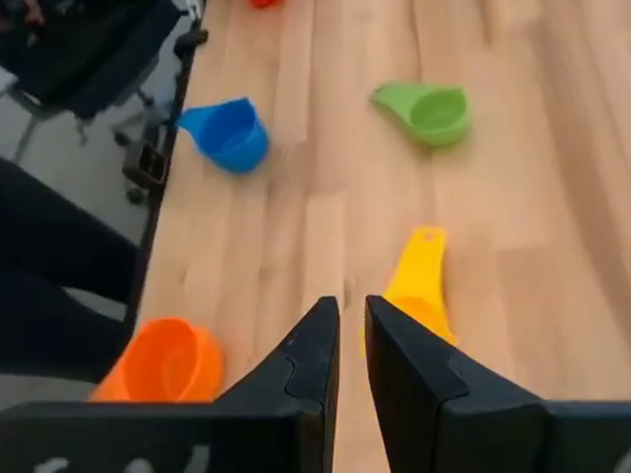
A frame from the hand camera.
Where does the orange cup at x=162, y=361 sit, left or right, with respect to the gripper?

left

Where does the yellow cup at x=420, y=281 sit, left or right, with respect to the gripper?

right

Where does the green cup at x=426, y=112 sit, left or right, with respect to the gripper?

right

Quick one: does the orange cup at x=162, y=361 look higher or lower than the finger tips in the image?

lower

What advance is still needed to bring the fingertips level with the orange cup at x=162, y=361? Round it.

approx. 25 centimetres

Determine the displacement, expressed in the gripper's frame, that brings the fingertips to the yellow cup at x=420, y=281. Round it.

right by 8 centimetres, then down by 10 centimetres, then forward by 22 centimetres

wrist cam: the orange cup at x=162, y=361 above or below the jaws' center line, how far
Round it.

down by 20 centimetres

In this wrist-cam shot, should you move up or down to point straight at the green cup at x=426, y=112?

up

